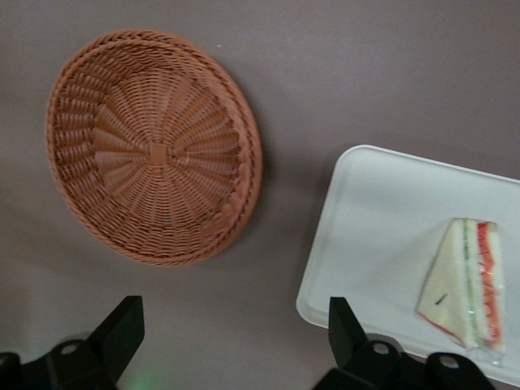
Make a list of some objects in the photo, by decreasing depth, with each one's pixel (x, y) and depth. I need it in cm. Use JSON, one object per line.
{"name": "brown wicker basket", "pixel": [153, 146], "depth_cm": 42.7}
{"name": "white plastic tray", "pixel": [386, 214], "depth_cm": 40.2}
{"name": "wrapped sandwich", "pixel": [462, 295], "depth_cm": 35.2}

